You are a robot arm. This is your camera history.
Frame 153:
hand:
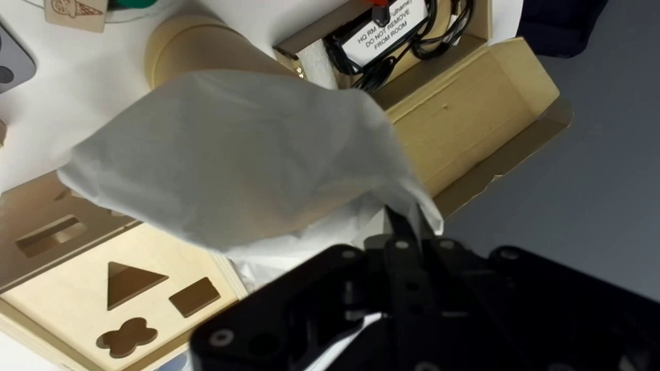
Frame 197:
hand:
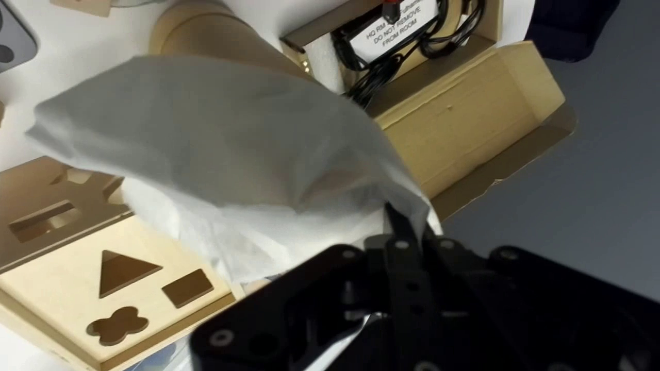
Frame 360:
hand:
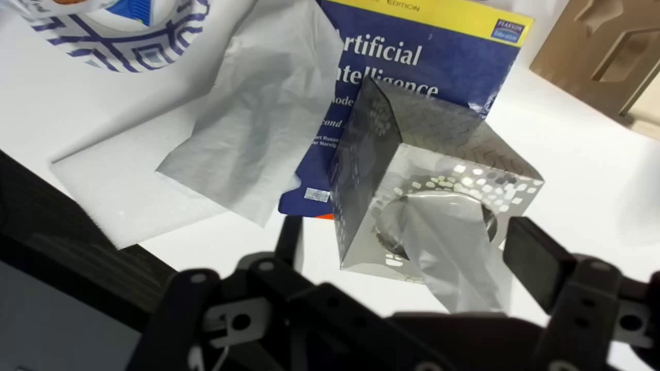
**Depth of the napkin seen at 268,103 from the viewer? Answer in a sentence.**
Relative to the camera, the napkin seen at 268,103 sits at a depth of 31.1 centimetres.

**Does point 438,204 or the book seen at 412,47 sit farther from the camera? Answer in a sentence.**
Between point 438,204 and the book seen at 412,47, the one lying at greater depth is the book seen at 412,47.

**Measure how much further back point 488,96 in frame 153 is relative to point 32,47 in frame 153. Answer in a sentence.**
Point 488,96 in frame 153 sits deeper in the scene than point 32,47 in frame 153, by 19.1 centimetres.

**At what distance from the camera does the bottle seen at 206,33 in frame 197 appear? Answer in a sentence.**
The depth of the bottle seen at 206,33 in frame 197 is 26.1 centimetres.

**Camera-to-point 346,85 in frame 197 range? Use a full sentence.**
The distance from the camera to point 346,85 in frame 197 comes out to 43.1 centimetres.

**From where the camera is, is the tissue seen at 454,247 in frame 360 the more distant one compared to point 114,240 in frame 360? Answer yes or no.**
No

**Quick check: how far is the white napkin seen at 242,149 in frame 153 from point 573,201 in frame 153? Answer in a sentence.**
Point 573,201 in frame 153 lies at a distance from the white napkin seen at 242,149 in frame 153 of about 132.2 centimetres.

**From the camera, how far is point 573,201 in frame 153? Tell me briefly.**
The depth of point 573,201 in frame 153 is 121.6 centimetres.

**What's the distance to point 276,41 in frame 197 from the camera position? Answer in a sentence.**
The z-distance from the camera to point 276,41 in frame 197 is 37.1 centimetres.

